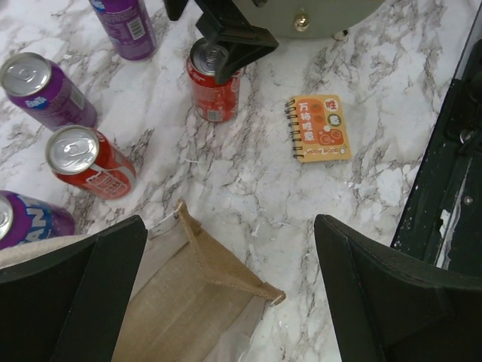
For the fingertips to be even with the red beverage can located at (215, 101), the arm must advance 24.0 cm.
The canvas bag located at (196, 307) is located 27.0 cm from the end effector's fingertips.
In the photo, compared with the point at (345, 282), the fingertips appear higher.
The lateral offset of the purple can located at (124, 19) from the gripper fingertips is 14.2 cm to the left.
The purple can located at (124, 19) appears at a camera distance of 37.3 cm.
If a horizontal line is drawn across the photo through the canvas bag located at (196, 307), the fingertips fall above it.
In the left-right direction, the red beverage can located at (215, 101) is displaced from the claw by 2.7 cm to the left.
